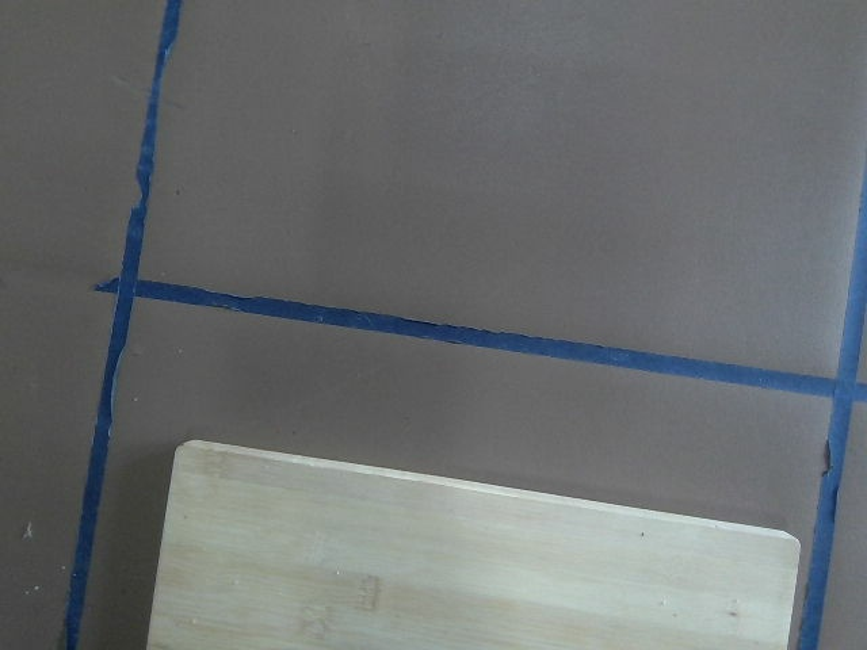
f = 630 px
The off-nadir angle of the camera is 4°.
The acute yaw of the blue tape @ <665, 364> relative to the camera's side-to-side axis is 8°.
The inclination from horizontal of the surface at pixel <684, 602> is 0°.
